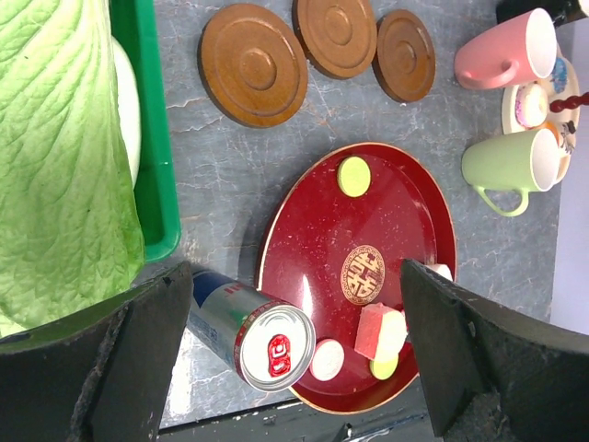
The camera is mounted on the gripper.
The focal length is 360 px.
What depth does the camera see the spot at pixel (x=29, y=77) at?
Its depth is about 138 mm.
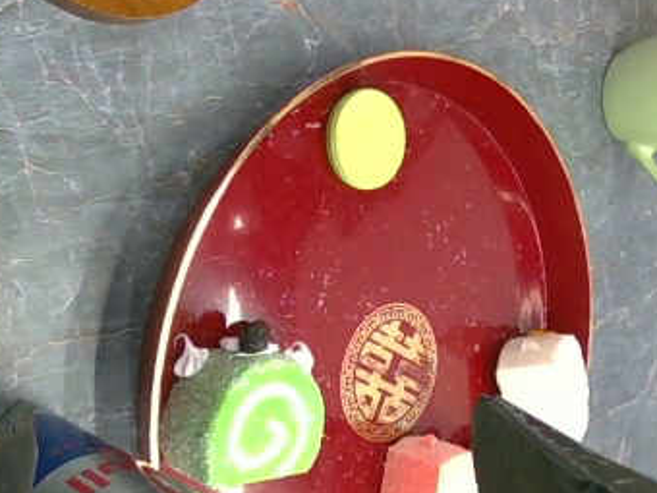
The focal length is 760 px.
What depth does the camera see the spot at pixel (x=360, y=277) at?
Its depth is about 360 mm.
